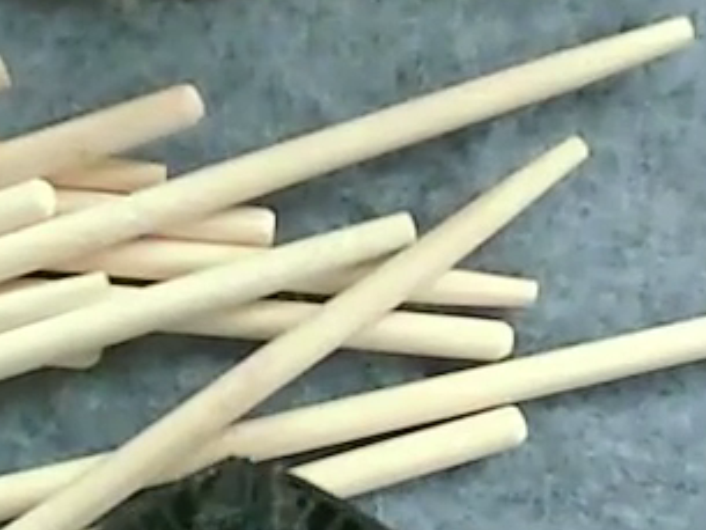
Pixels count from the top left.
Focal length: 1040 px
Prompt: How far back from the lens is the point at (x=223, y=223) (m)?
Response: 0.140 m.

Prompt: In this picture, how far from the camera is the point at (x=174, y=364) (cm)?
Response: 14.1 cm.

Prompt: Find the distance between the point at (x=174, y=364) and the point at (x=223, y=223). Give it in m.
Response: 0.020 m.

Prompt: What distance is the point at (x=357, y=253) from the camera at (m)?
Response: 0.137 m.

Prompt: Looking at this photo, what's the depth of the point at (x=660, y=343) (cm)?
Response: 14.5 cm.

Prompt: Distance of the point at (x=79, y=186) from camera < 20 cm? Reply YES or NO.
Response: YES.

